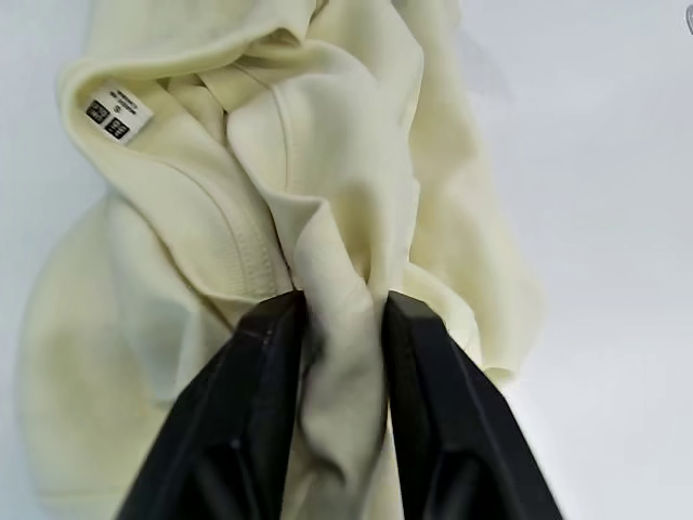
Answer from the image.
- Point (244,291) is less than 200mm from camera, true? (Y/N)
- Y.
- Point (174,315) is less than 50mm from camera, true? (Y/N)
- N.
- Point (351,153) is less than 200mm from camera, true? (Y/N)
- Y.
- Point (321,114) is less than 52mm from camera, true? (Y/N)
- N.
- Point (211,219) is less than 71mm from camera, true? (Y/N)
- N.
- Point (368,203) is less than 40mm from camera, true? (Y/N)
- N.
